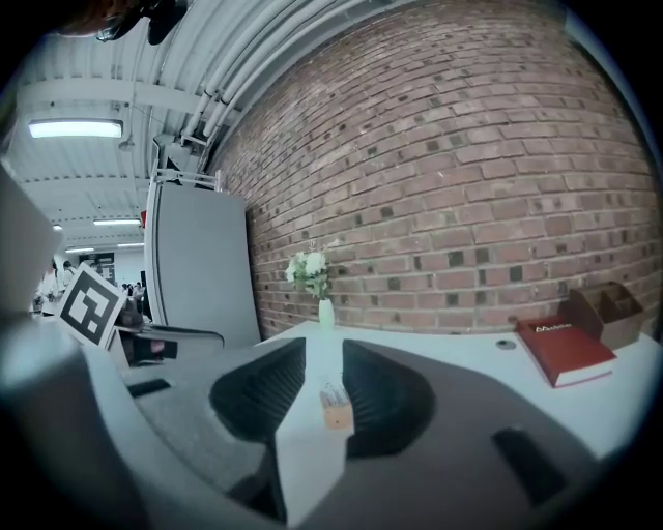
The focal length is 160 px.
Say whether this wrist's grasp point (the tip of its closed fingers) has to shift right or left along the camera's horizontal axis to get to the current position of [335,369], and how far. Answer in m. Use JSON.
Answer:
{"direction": "right", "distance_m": 0.030}

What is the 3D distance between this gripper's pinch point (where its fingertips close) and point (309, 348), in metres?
0.41

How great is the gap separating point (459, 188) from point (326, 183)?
47.0 cm

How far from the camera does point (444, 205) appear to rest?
36.8cm

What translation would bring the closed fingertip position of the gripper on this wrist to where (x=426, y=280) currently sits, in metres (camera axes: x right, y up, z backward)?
(0.306, 0.009, -0.311)

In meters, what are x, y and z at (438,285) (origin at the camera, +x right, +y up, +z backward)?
(0.330, -0.058, -0.398)

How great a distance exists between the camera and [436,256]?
0.40m

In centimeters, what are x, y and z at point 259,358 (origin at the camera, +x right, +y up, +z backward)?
(-3.5, -5.0, -7.3)

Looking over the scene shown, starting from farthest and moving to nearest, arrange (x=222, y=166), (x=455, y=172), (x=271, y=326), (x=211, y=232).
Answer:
(x=222, y=166), (x=271, y=326), (x=211, y=232), (x=455, y=172)

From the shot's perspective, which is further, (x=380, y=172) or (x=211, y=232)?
(x=211, y=232)

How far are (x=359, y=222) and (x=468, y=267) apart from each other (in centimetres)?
36.9

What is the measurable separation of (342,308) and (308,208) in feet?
1.48

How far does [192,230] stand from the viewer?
2.045 ft

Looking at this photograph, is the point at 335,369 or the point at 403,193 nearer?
the point at 335,369

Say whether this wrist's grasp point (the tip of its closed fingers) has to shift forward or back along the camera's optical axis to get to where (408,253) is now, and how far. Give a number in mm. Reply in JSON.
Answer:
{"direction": "forward", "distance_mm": 338}

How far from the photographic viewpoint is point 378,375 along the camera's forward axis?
0.07m

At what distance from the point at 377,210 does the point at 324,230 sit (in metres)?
0.22

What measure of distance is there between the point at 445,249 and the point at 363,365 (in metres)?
0.44

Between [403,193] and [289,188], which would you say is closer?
[403,193]

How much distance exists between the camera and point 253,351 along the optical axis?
0.08 metres

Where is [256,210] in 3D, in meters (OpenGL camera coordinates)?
(-0.442, 0.349, -0.918)

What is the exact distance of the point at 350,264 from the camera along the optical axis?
1.858 feet

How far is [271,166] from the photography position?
79.7cm

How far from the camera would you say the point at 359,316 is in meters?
0.56

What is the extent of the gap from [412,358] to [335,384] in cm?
30.0

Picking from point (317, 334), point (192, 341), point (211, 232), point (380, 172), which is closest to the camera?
point (192, 341)

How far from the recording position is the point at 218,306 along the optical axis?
27.75 inches
